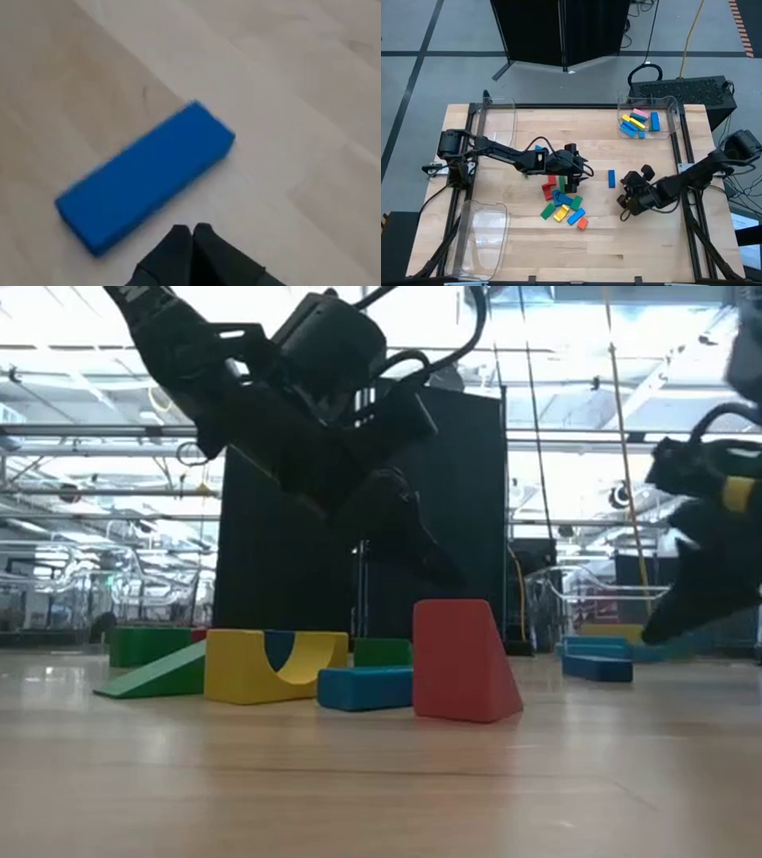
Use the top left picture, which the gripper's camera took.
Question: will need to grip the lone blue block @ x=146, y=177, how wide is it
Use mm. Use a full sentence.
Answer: Width-wise, the lone blue block @ x=146, y=177 comes in at 26 millimetres.

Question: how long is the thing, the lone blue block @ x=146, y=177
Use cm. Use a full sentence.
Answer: The maximum extent of the lone blue block @ x=146, y=177 is roughly 7.2 centimetres.

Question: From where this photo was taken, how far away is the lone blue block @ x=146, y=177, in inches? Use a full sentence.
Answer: The z-distance from the camera to the lone blue block @ x=146, y=177 is 5.3 inches.

